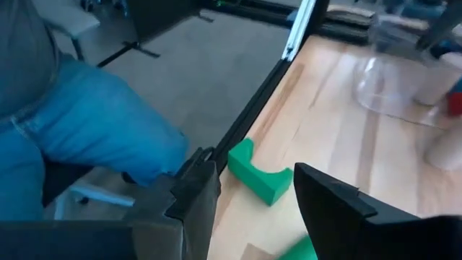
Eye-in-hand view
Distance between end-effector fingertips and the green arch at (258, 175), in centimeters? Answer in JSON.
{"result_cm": 10.9}
